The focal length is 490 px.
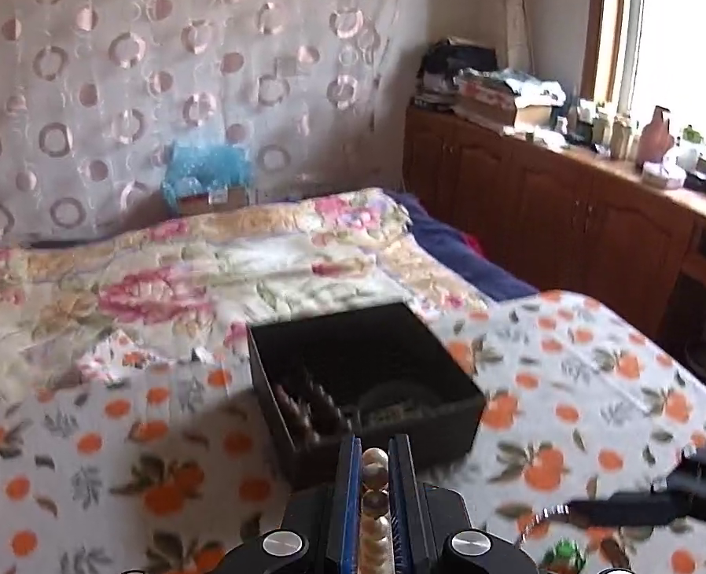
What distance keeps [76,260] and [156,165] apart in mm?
861

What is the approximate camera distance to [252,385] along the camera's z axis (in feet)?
1.211

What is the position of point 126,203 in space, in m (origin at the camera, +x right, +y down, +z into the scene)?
(-0.973, -0.375, 1.909)

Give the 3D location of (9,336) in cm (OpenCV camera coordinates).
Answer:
(-75.6, 9.1, 86.4)

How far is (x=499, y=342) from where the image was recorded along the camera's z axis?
0.440 m

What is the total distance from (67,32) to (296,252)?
1.363m

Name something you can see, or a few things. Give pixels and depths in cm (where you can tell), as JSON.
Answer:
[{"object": "floral quilt", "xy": [125, 281], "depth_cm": 111.4}, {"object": "white pearl necklace", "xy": [373, 547]}, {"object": "black jewelry box", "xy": [367, 382], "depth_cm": 37.3}]

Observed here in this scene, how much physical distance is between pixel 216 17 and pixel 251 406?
1.903m

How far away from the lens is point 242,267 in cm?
117.9

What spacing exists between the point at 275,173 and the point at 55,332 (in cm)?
140.4

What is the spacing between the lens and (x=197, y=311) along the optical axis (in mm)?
991

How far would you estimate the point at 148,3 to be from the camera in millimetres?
1574

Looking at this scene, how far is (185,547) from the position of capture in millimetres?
243

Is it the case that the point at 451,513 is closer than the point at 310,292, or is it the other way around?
the point at 451,513

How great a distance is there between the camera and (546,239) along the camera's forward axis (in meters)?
1.661

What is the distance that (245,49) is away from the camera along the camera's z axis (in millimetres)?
1850

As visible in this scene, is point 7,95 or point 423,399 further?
point 7,95

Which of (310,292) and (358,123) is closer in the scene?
(310,292)
